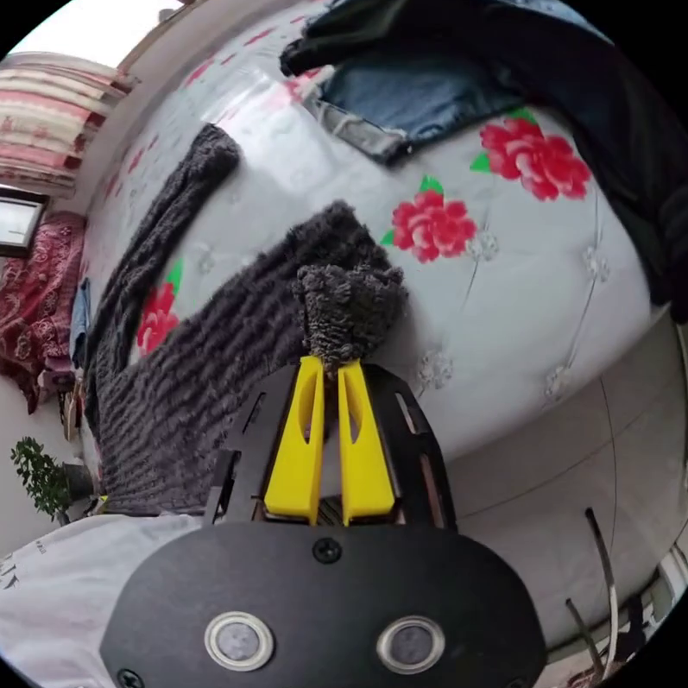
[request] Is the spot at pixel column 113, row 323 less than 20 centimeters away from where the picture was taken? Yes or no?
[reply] No.
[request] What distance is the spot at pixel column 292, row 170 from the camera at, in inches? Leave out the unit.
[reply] 11.2
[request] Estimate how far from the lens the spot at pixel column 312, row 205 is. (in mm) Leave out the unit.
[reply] 269
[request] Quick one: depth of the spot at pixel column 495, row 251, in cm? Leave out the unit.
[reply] 19.6
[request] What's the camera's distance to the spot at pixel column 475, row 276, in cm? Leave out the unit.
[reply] 20.3
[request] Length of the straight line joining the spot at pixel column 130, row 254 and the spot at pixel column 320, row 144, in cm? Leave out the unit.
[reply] 48.6
